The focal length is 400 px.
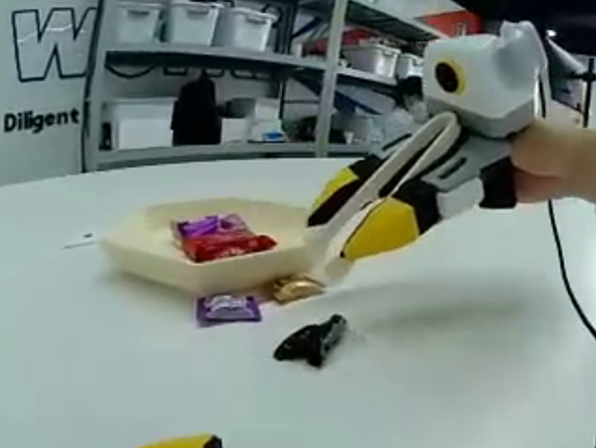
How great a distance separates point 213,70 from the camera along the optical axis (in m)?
2.84

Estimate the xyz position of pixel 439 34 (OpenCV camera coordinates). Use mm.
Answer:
(1212, -1832, 3305)

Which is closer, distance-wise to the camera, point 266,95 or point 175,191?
point 175,191

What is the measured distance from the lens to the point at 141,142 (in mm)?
2076

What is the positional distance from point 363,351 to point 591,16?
5.55 metres

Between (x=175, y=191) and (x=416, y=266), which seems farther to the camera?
(x=175, y=191)

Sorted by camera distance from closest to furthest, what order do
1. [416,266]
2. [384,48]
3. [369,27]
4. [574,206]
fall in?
[416,266], [574,206], [384,48], [369,27]

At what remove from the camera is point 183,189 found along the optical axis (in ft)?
2.33

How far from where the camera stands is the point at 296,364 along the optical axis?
211 millimetres

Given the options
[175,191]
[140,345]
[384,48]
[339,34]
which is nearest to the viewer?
[140,345]

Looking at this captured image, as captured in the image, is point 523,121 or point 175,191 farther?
point 175,191

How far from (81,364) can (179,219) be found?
0.25 metres

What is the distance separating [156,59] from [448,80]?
239.1 centimetres

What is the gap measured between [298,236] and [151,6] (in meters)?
2.16

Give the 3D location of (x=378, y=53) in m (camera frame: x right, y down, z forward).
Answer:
(0.581, -1.396, 2.992)

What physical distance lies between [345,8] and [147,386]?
287.5 cm

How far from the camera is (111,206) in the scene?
22.54 inches

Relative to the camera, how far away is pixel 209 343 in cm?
22.9

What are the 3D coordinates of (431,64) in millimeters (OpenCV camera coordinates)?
(86, -113, 251)

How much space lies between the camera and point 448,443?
0.15 m

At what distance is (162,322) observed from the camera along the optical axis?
25.1cm

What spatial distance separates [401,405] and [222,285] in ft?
0.50

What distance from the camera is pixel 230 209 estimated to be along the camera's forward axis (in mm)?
463
